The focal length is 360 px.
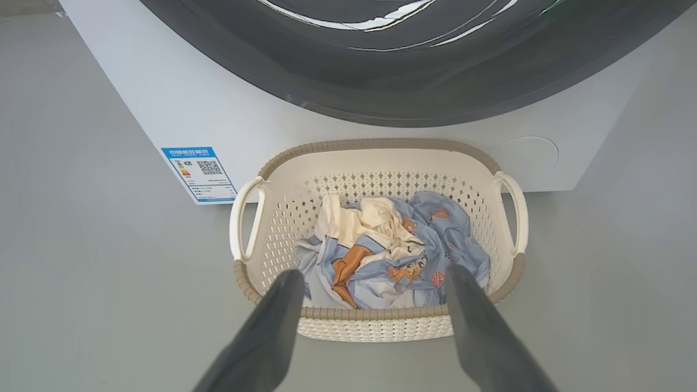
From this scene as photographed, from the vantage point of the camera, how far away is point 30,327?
0.474 m

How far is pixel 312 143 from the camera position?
17.50 inches

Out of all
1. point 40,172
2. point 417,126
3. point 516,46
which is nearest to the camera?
point 516,46

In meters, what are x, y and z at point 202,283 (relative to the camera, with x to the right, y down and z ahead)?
(-0.194, 0.118, 0.490)

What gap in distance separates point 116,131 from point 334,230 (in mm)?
518

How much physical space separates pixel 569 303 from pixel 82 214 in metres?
0.718

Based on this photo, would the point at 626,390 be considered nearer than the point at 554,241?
Yes

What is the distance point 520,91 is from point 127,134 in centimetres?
68.7

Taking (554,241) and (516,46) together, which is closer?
(516,46)

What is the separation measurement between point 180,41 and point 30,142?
580mm

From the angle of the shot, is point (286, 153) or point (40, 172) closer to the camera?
point (286, 153)

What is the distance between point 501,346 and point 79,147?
2.708 ft

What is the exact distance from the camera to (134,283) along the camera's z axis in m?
0.501

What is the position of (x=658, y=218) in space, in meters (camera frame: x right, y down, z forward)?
(0.456, 0.032, 0.479)

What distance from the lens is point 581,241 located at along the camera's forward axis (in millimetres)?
468

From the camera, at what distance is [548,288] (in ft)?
1.416

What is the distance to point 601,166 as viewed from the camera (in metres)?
0.553

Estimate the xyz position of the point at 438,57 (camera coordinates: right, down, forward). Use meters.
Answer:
(0.079, -0.121, 0.313)

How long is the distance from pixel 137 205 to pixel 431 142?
465mm

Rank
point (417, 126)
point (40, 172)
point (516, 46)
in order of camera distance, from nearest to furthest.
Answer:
point (516, 46) < point (417, 126) < point (40, 172)

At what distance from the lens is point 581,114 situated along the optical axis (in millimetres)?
399

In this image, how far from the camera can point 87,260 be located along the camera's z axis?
532 millimetres

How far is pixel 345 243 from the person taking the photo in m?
0.458
